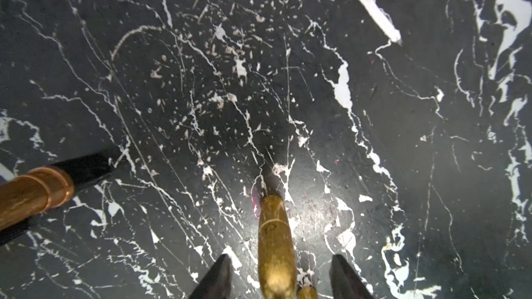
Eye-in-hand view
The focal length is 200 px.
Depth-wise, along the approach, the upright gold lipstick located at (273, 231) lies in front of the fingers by 1.5 cm.
